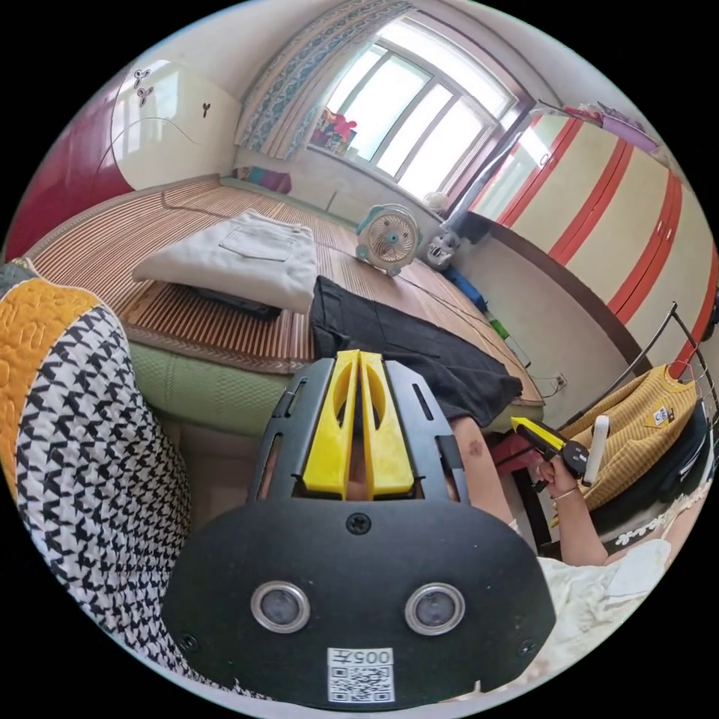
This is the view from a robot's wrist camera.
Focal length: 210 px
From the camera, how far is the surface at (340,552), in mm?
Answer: Maybe 41 mm.
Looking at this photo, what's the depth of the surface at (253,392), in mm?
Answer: Its depth is about 349 mm.
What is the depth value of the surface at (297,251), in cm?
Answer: Around 45.8 cm.
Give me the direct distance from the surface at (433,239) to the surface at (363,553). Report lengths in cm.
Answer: Roughly 259.4 cm in a straight line.
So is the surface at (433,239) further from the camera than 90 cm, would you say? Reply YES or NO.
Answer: YES
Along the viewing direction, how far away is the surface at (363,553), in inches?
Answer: 1.6 in.
